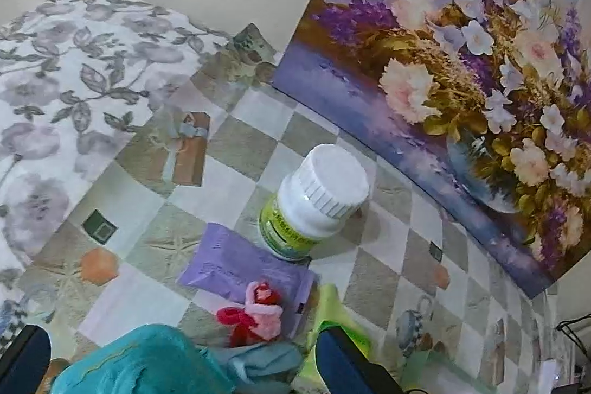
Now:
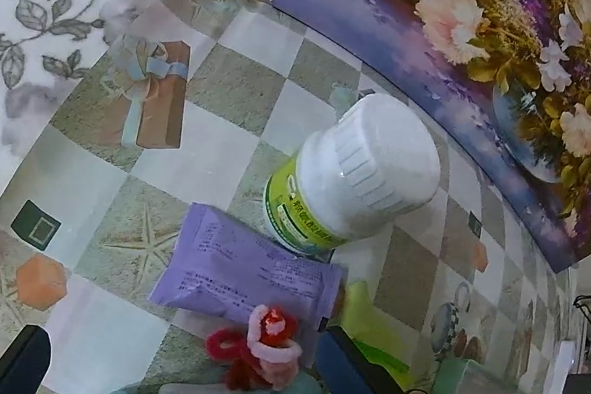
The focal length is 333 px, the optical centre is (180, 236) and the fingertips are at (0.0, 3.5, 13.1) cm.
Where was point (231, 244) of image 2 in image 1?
[235, 248]
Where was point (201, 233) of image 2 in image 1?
[215, 240]
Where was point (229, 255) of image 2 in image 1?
[234, 254]
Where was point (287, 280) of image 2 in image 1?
[273, 274]
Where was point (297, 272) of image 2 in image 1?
[281, 269]
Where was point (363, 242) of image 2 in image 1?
[334, 258]
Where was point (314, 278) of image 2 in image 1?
[293, 274]
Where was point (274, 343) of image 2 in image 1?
[263, 303]
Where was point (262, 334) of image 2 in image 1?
[255, 299]
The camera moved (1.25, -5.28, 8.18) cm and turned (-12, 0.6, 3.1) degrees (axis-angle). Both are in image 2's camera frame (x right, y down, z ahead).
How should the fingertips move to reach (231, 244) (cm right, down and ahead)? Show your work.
Same point in image 1: (235, 248)
Lens distortion: small
With the camera's turn undone = (235, 248) rotated by (12, -0.6, -3.1) degrees = (231, 175)
Disparity in y = 175 - 244 = -69 px
Pixels from centre = 175 - 236 = -61 px
Depth = (focal length × move down - pixels from centre × move ahead) / disparity = (333 × (-5.28) - (-61) × 8.18) / (-69) = (-1758.24 - (-498.98)) / (-69) = -1259.26 / (-69) = 18.3 cm
Right of the camera = (x - centre x) × depth / focal length = (231 - 180) × 18.3 / 333 = 2.8 cm
Down from the camera = (y - centre y) × depth / focal length = (244 - 236) × 18.3 / 333 = 0.4 cm
From the fingertips = (right, down, depth) - fingertips = (2.8, 0.4, 18.3) - (0.0, 3.5, 13.1) = (2.8, -3.1, 5.2) cm
Between the fingers? no
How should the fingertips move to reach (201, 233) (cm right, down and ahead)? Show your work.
Same point in image 1: (215, 240)
Lens distortion: small
With the camera's turn undone = (215, 240) rotated by (12, -0.6, -3.1) degrees = (210, 168)
Disparity in y = 168 - 233 = -65 px
Pixels from centre = 168 - 236 = -68 px
Depth = (focal length × move down - pixels from centre × move ahead) / disparity = (333 × (-5.28) - (-68) × 8.18) / (-65) = (-1758.24 - (-556.24)) / (-65) = -1202 / (-65) = 18.5 cm
Right of the camera = (x - centre x) × depth / focal length = (201 - 180) × 18.5 / 333 = 1.2 cm
Down from the camera = (y - centre y) × depth / focal length = (233 - 236) × 18.5 / 333 = -0.2 cm
From the fingertips = (right, down, depth) - fingertips = (1.2, -0.2, 18.5) - (0.0, 3.5, 13.1) = (1.2, -3.7, 5.4) cm
Between the fingers? no
